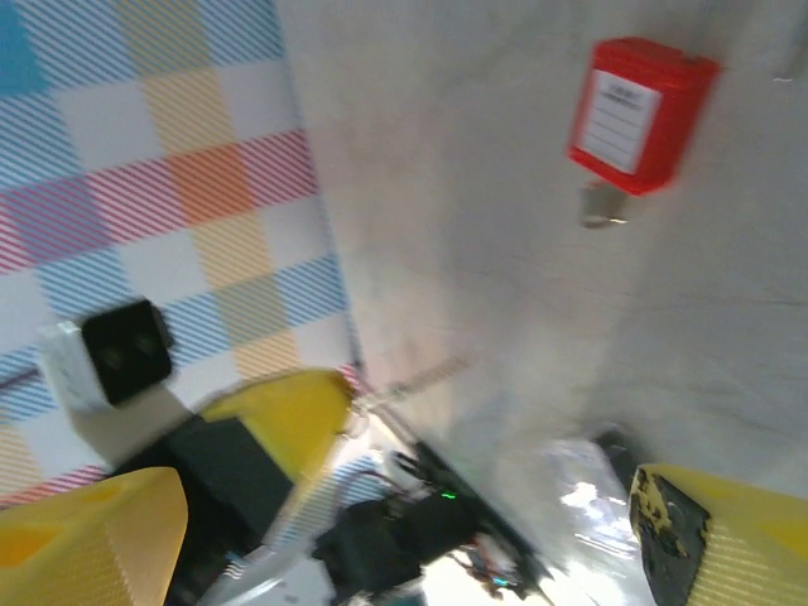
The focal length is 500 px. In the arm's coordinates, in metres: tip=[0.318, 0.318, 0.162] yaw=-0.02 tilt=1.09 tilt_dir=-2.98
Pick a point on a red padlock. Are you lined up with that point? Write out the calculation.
Red padlock: pixel (647, 89)
Spot straight below the gripper: right of the picture
Error right in the picture: about -0.069 m
Error up in the picture: about 0.045 m
Picture right, in the arm's axes = (cos(yaw), sin(yaw)) = (cos(-0.02), sin(-0.02)) = (1.000, -0.020)
Picture up, in the arm's axes = (-sin(yaw), cos(yaw)) = (0.020, 1.000)
Move = error right * picture right + error up * picture up = -0.069 * (1.000, -0.020) + 0.045 * (0.020, 1.000) = (-0.068, 0.046) m
New position = tip + move = (0.318, 0.318) + (-0.068, 0.046) = (0.250, 0.364) m
Distance to move = sqrt((-0.068)^2 + 0.046^2) = 0.082 m
Lined up (within 0.02 m)? 0.082 >= 0.02, so no
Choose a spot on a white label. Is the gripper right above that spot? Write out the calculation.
White label: pixel (624, 104)
Spot straight below the gripper: right of the picture
Error right in the picture: about -0.077 m
Error up in the picture: about 0.037 m
Picture right, in the arm's axes = (cos(yaw), sin(yaw)) = (cos(-0.02), sin(-0.02)) = (1.000, -0.020)
Picture up, in the arm's axes = (-sin(yaw), cos(yaw)) = (0.020, 1.000)
Move = error right * picture right + error up * picture up = -0.077 * (1.000, -0.020) + 0.037 * (0.020, 1.000) = (-0.076, 0.039) m
New position = tip + move = (0.318, 0.318) + (-0.076, 0.039) = (0.242, 0.357) m
Distance to move = sqrt((-0.076)^2 + 0.039^2) = 0.085 m
Lined up (within 0.02 m)? 0.085 >= 0.02, so no
